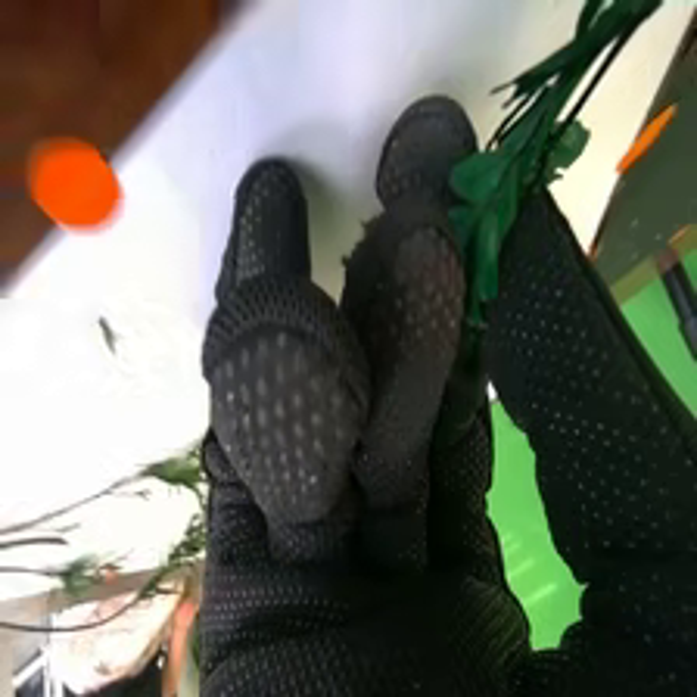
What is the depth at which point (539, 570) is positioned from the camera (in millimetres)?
1121

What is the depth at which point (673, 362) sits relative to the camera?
1071 mm

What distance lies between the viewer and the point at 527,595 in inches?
44.05

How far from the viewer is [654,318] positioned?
3.622 ft
